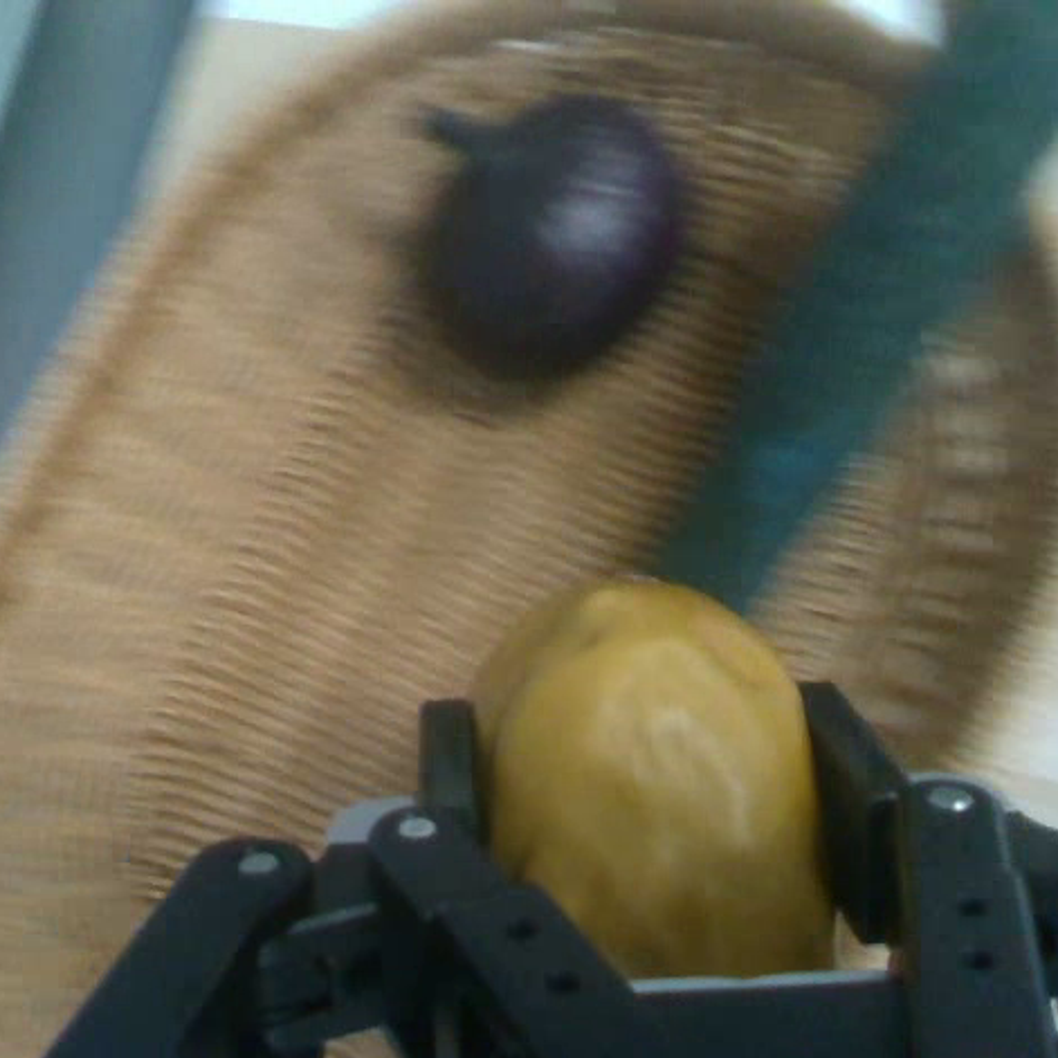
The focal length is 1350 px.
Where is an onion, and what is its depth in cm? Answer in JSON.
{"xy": [553, 223], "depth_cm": 35.5}
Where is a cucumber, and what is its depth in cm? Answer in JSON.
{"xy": [899, 317], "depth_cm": 30.2}
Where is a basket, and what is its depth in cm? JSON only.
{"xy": [183, 672], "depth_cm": 41.6}
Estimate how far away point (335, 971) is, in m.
0.128
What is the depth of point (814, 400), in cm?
31.4
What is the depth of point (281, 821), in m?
0.404
